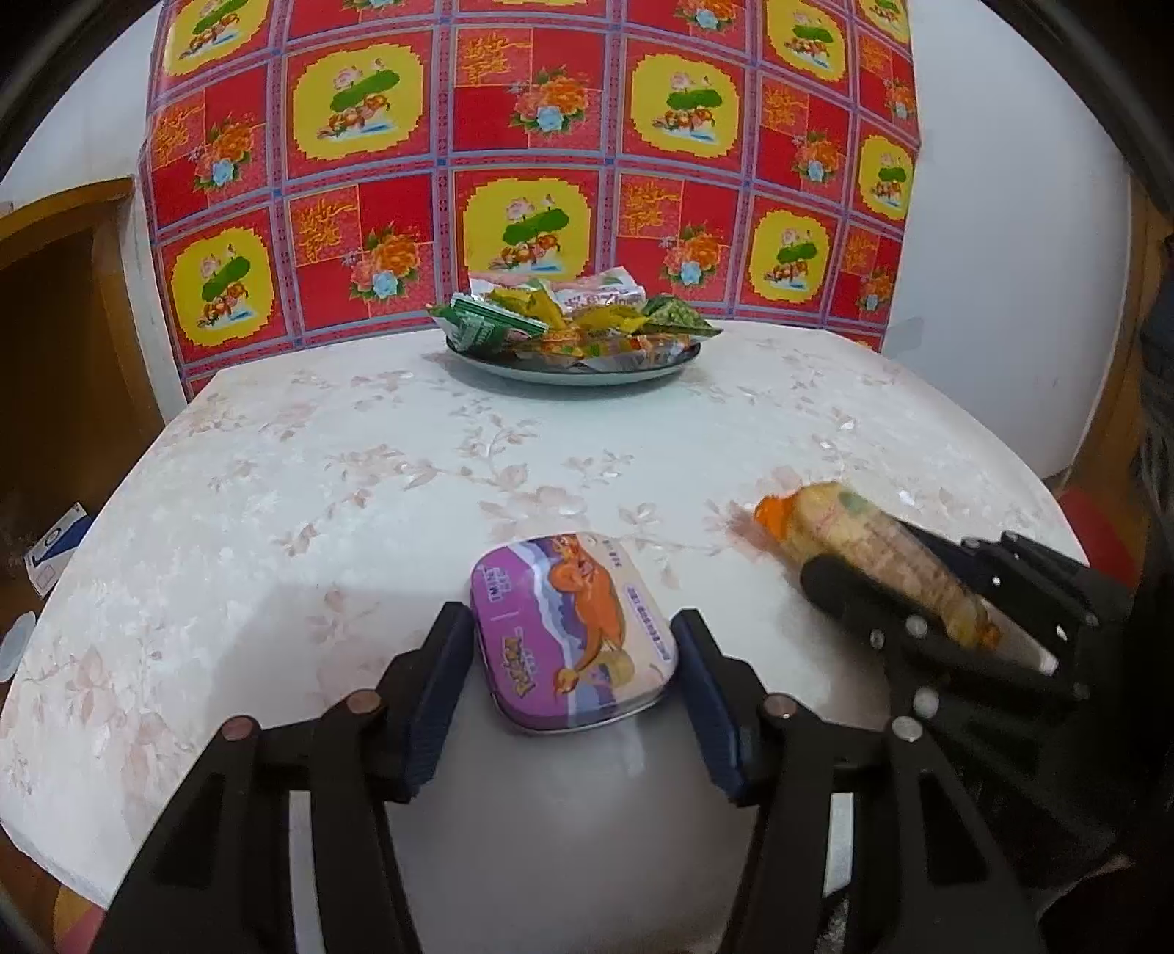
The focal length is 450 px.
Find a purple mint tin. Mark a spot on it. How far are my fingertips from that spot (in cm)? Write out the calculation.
Where the fingertips would meet: at (567, 617), depth ≈ 13.1 cm
Purple mint tin: at (577, 641), depth ≈ 10.5 cm
Ahead = object depth − fingertip depth = 10.5 − 13.1 = -2.6 cm
Right of the fingertips ≈ 0.2 cm
Down from the fingertips ≈ -0.1 cm
Straight-line distance = √(ahead² + right² + down²) = √((-2.6)² + 0.2² + (-0.1)²) = 2.6 cm
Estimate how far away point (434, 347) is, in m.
0.322
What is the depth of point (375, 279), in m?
0.336
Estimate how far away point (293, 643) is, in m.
0.116
